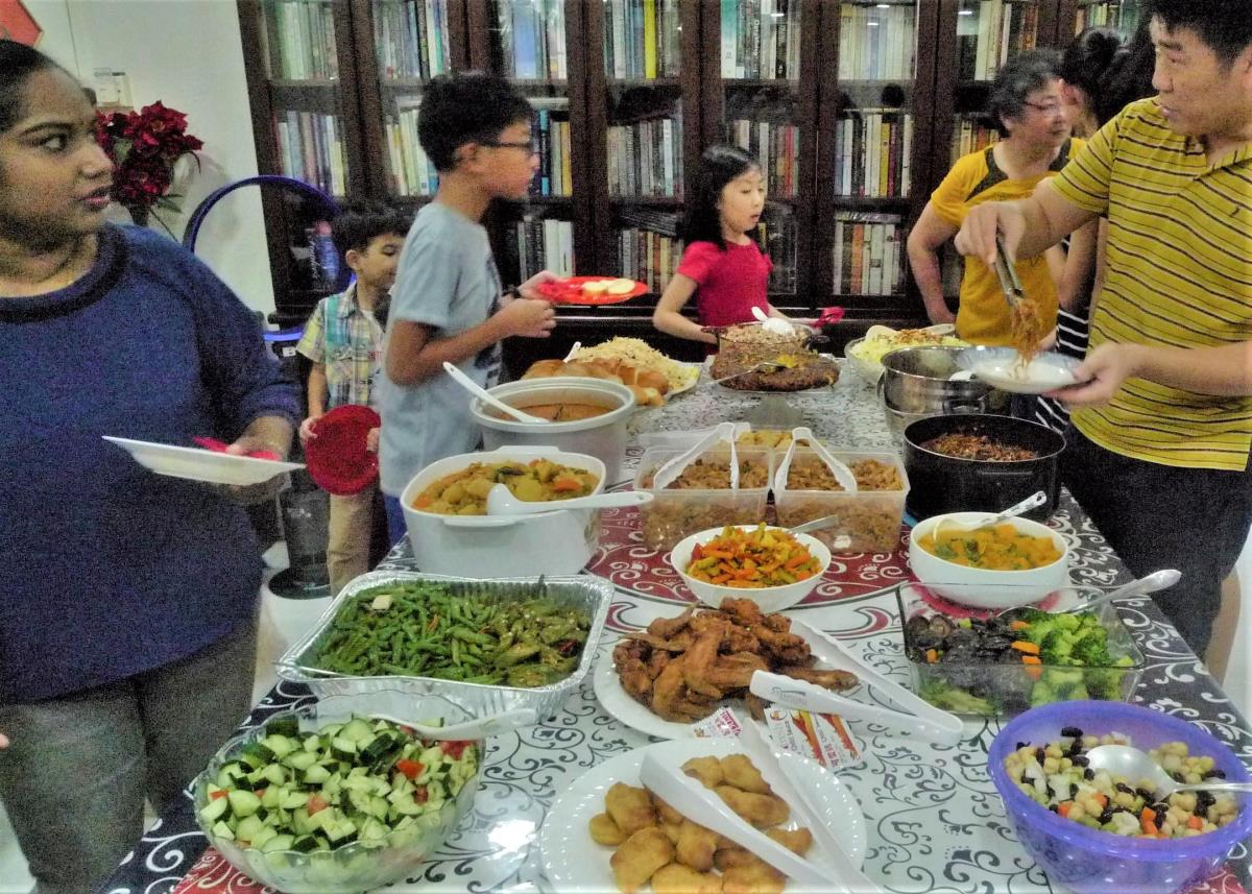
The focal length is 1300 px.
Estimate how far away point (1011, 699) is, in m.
1.251
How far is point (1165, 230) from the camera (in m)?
1.648
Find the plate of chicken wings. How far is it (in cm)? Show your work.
Position in the image: (702, 667)
Endpoints: (595, 689), (852, 674)
Size in the image = sqrt((852 - 595)^2 + (689 - 674)^2) = 257 px
Physical size: about 25.6 cm
Distance = focal length * physical size / size in the image = 1300 * 25.6 / 257 = 129.5 cm
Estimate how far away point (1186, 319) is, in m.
1.624
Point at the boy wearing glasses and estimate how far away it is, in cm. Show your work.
Position in the image: (453, 279)
Endpoints: (396, 537), (490, 75)
Size in the image = sqrt((490 - 396)^2 + (537 - 75)^2) = 471 px
Physical size: about 74.1 cm
Distance = focal length * physical size / size in the image = 1300 * 74.1 / 471 = 204.5 cm
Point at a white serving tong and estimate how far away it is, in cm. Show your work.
Position in the image: (851, 708)
Endpoints: (756, 671), (964, 729)
Size in the image = sqrt((964 - 756)^2 + (729 - 671)^2) = 216 px
Physical size: about 19.6 cm
Distance = focal length * physical size / size in the image = 1300 * 19.6 / 216 = 118.0 cm
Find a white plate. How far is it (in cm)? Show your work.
Position in the image: (593, 783)
Endpoints: (539, 831), (850, 794)
Size in the image = sqrt((850 - 539)^2 + (831 - 794)^2) = 313 px
Physical size: about 26.2 cm
Distance = focal length * physical size / size in the image = 1300 * 26.2 / 313 = 108.8 cm
